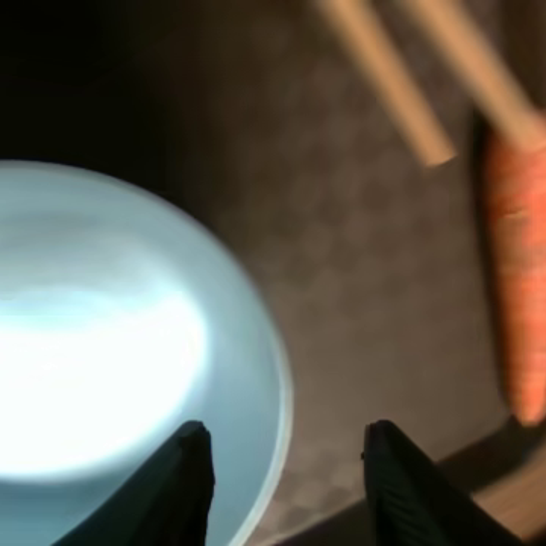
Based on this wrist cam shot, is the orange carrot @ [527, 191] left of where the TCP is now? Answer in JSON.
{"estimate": false}
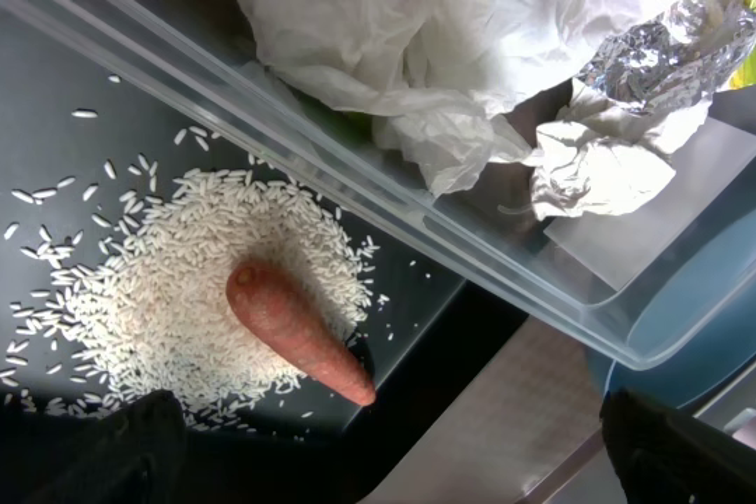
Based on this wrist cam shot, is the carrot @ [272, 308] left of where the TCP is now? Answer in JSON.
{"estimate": true}
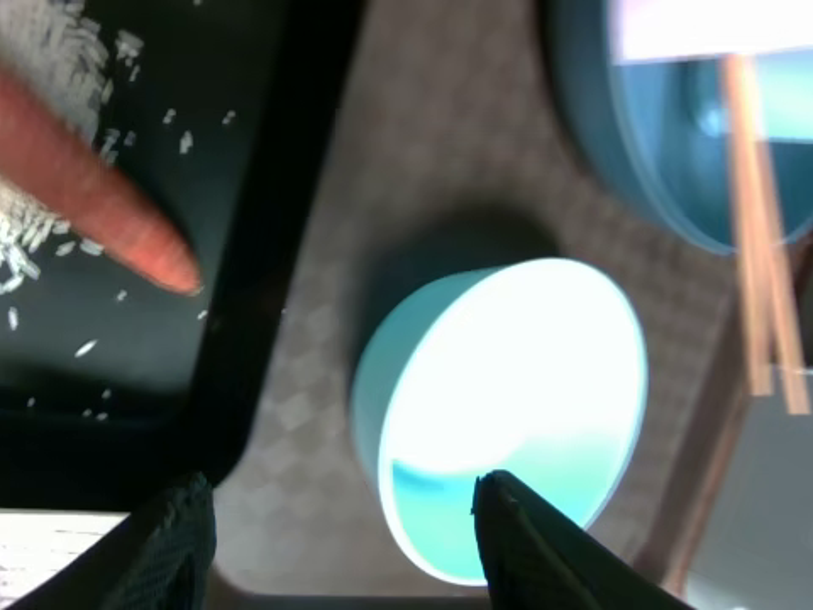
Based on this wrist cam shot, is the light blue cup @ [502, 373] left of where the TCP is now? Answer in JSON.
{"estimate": false}
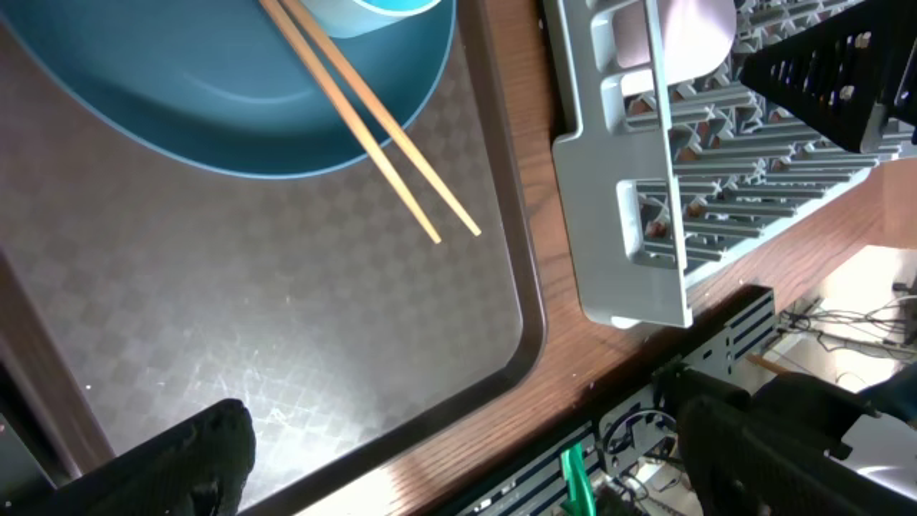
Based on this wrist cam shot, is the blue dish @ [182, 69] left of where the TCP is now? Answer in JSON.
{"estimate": true}
